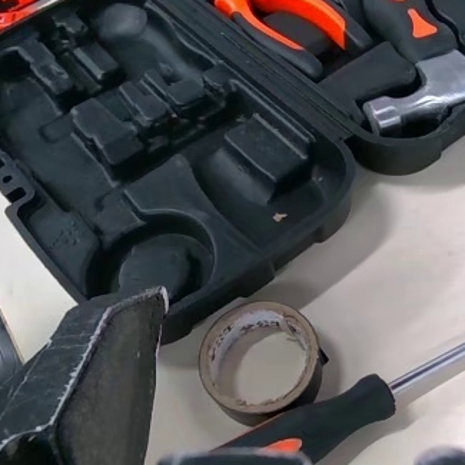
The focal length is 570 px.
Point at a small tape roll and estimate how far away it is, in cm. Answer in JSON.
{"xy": [258, 316], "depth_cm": 24.1}
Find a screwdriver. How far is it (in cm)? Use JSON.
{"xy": [315, 428], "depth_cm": 20.5}
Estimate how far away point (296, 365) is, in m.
0.235
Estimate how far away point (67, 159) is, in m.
0.312
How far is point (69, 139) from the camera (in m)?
0.320
